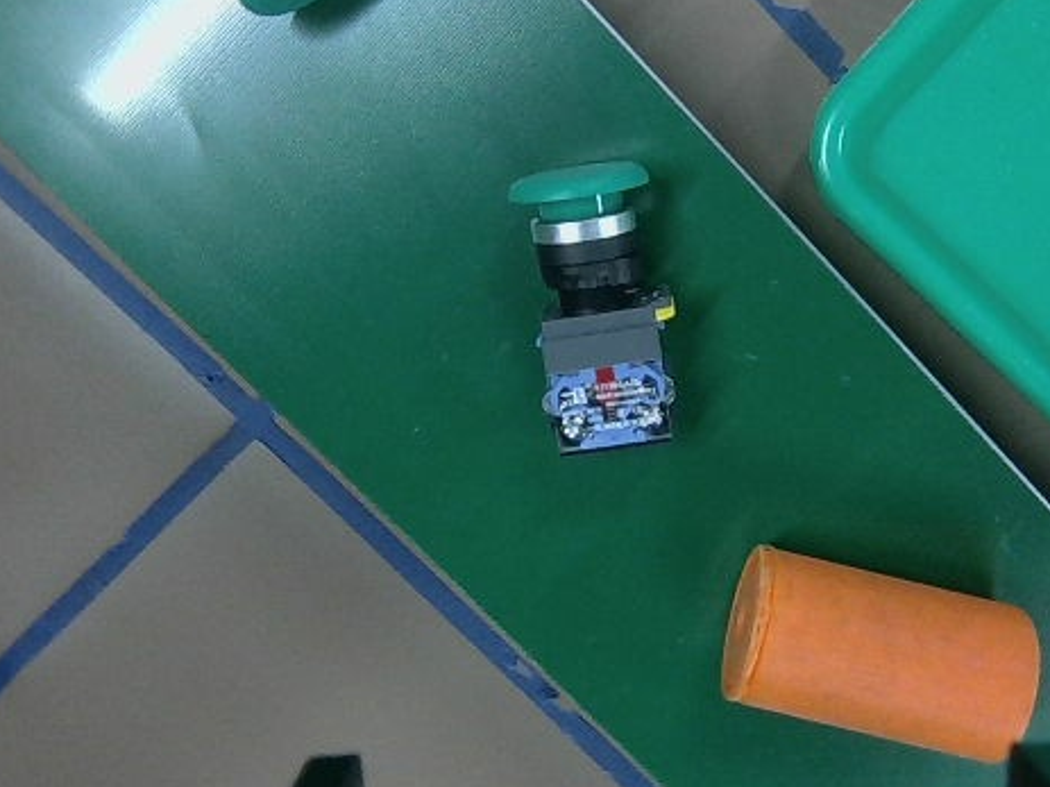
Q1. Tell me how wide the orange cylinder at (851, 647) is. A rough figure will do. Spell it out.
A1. Five centimetres.

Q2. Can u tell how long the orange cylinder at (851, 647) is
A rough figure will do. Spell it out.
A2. Nine centimetres.

